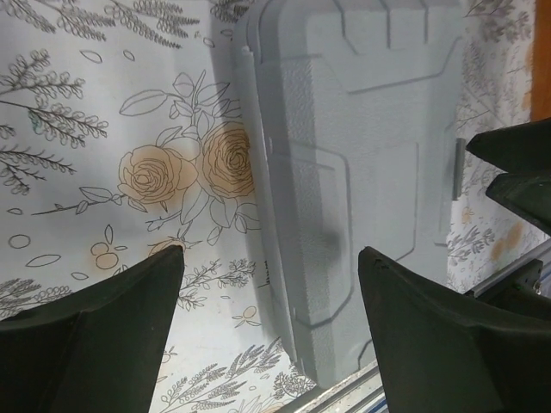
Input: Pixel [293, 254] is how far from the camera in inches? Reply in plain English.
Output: Maybe 6.2 inches.
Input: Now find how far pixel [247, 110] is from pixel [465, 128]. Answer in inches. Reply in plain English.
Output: 8.7 inches or so.
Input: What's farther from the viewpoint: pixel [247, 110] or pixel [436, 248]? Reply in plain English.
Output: Pixel [436, 248] is the farther one.
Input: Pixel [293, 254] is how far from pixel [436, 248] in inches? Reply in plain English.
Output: About 4.0 inches.
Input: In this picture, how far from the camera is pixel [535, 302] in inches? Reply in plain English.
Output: Maybe 15.0 inches.
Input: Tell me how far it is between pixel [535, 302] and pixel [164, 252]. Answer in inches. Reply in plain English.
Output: About 17.0 inches.
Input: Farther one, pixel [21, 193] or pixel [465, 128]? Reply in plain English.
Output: The farther one is pixel [465, 128].
